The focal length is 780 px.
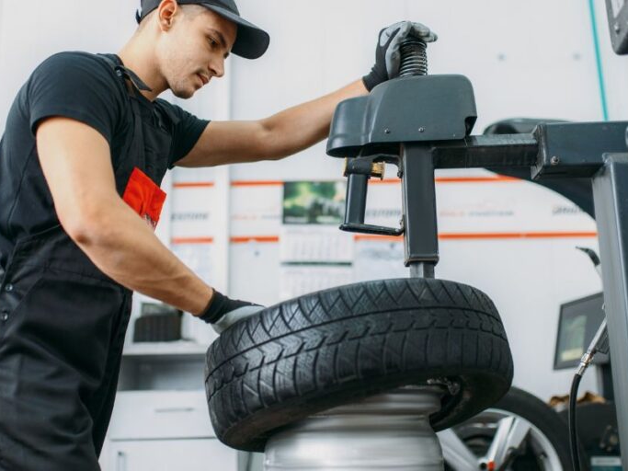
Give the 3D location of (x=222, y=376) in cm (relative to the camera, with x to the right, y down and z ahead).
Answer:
(-12, 18, 100)

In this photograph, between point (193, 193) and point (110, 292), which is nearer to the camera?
point (110, 292)

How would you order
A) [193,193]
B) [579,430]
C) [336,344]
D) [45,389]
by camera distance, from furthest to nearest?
[193,193] > [579,430] > [45,389] > [336,344]

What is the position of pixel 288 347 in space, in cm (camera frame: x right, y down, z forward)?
(-3, 13, 92)

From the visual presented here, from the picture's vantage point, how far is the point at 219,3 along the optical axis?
1.34 meters

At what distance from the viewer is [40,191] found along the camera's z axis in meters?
1.17

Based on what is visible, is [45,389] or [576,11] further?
[576,11]

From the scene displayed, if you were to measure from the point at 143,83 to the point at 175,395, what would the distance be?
1849mm

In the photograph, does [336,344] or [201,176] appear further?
[201,176]

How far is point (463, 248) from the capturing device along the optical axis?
358 cm

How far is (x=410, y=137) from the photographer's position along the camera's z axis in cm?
114

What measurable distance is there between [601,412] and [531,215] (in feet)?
4.02

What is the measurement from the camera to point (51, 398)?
3.60ft

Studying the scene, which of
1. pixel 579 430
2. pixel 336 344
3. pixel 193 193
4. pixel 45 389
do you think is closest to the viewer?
pixel 336 344

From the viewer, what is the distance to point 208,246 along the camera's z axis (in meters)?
3.56

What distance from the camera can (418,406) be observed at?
102 cm

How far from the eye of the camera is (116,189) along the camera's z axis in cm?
113

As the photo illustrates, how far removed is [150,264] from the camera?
1041 millimetres

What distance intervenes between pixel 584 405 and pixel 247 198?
1.75 meters

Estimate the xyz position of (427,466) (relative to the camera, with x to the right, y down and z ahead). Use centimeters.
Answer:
(14, 30, 100)

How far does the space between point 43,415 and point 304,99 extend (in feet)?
9.38

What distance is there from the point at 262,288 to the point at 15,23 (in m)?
1.82

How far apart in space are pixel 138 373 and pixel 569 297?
1954 millimetres
